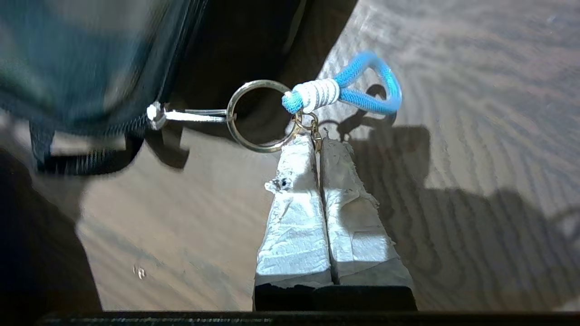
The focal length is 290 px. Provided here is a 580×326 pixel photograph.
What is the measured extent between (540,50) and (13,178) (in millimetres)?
547

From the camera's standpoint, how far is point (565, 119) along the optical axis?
0.807 ft

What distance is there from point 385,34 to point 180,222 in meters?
0.273

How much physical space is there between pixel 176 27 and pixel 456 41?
0.234 meters

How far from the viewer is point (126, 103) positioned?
132 millimetres

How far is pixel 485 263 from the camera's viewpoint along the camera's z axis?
0.275 metres

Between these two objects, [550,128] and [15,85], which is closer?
[15,85]

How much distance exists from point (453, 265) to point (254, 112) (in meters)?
0.240

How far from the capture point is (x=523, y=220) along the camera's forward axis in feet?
0.868

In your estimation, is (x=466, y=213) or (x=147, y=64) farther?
(x=466, y=213)

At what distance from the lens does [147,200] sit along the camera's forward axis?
314 mm

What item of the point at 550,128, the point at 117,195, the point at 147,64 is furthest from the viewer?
the point at 117,195

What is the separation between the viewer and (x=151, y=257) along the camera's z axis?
0.325m

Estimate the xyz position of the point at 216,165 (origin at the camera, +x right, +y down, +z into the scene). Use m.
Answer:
(-0.075, 0.001, 0.294)

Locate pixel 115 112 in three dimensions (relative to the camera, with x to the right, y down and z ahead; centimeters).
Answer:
(-8.1, -2.4, 13.4)

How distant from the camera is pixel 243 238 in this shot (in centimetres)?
30.2

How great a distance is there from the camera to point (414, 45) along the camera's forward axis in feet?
0.833
